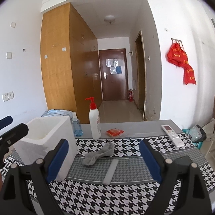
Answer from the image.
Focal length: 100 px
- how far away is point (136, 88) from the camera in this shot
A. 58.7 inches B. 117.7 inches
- B
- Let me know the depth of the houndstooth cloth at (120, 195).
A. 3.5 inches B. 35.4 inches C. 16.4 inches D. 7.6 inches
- D
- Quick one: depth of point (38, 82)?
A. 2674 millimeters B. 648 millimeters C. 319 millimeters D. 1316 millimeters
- D
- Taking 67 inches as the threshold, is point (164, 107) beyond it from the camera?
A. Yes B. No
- B
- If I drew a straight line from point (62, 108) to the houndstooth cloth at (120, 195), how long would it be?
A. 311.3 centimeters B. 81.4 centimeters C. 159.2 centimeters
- C
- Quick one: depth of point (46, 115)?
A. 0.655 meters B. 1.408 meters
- B
